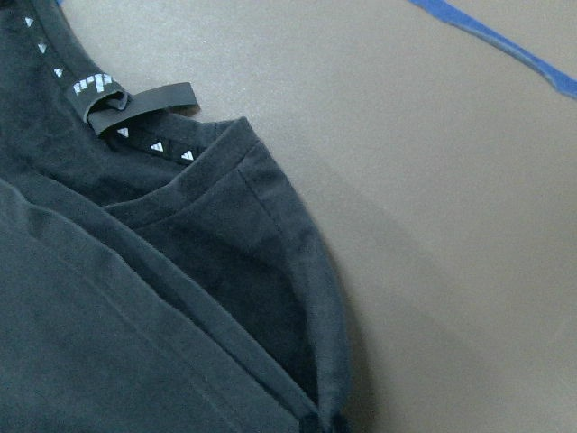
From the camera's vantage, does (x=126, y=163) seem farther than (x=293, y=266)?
Yes

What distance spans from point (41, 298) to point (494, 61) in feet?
0.812

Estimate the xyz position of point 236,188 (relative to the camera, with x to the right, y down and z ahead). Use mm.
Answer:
(-26, -13, 202)

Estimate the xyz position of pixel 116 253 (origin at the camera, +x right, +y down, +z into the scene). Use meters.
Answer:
(-0.082, 0.018, 0.198)

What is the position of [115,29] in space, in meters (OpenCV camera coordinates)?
(-0.099, -0.105, 0.236)

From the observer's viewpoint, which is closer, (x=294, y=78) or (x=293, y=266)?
(x=293, y=266)

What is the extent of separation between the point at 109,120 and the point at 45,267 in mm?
79

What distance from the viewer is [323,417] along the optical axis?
0.524ft

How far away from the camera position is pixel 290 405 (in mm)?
168

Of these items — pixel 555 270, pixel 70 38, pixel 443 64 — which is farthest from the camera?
pixel 70 38

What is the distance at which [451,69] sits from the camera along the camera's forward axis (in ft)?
0.675

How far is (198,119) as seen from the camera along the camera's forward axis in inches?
8.67

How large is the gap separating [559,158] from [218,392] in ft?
0.607

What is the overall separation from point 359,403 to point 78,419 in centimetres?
12.6

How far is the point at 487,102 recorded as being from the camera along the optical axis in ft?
0.657

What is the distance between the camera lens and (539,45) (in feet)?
0.660

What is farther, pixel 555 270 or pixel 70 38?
pixel 70 38

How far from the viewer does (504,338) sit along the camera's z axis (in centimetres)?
18.2

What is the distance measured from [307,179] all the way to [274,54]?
0.070 metres

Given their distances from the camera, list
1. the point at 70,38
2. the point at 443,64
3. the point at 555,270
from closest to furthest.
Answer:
the point at 555,270
the point at 443,64
the point at 70,38

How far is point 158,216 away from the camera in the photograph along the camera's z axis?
20.4 cm

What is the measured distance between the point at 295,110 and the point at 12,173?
0.152 metres

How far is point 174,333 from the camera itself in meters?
0.183
